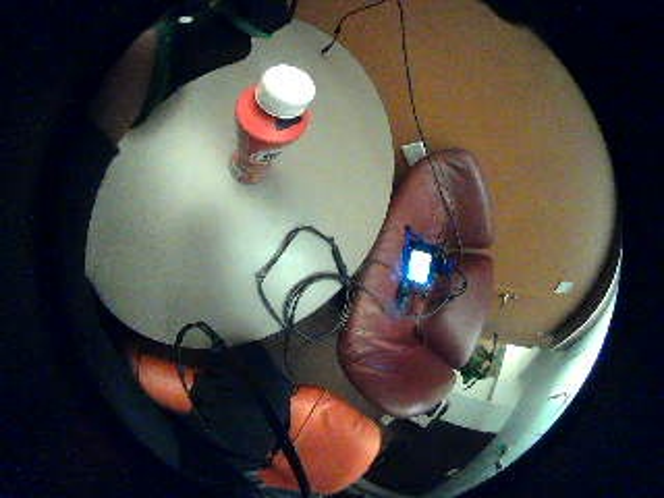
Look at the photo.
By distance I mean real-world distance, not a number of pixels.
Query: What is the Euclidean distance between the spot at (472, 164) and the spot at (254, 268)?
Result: 809 mm
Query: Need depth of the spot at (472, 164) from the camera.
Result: 467 mm
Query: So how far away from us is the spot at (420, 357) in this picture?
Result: 392 mm
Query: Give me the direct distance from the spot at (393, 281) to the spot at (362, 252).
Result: 145 mm
